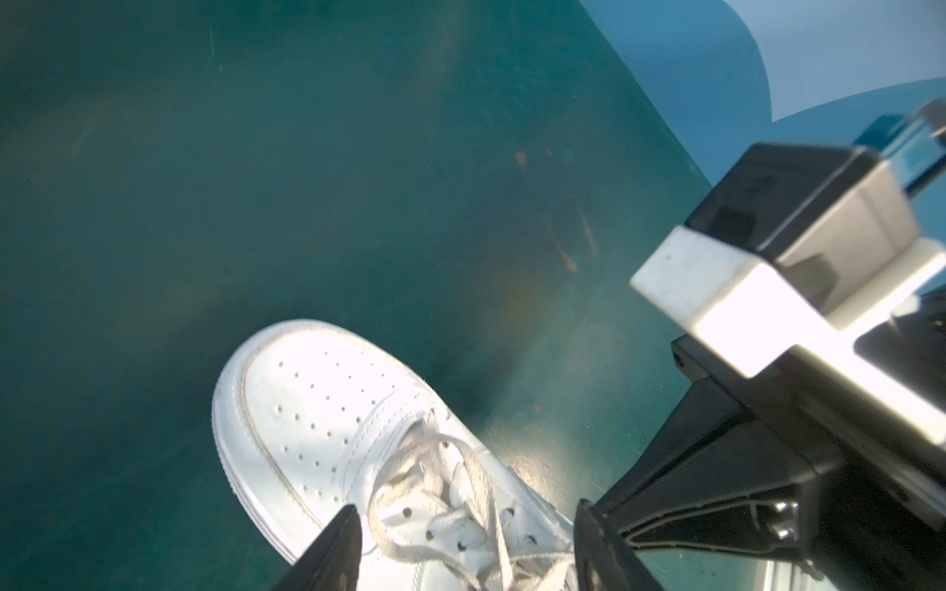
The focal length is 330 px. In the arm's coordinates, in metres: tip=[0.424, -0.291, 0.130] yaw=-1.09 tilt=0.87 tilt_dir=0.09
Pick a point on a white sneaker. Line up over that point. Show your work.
White sneaker: pixel (333, 429)
Where the gripper would land: (410, 494)
Error right in the picture ≈ -0.031 m
Error up in the picture ≈ 0.024 m
Picture right, in the arm's axes = (cos(yaw), sin(yaw)) = (cos(-1.09), sin(-1.09)) = (0.462, -0.887)
Picture up, in the arm's axes = (-sin(yaw), cos(yaw)) = (0.887, 0.462)
Move = error right × picture right + error up × picture up = -0.031 × (0.462, -0.887) + 0.024 × (0.887, 0.462) = (0.007, 0.039) m
Goal = tip + move = (0.424, -0.291) + (0.007, 0.039) = (0.431, -0.252) m
Distance to move = √(0.007² + 0.039²) = 0.040 m
Lined up before moving (within 0.02 m)? 0.040 ≥ 0.02, so no
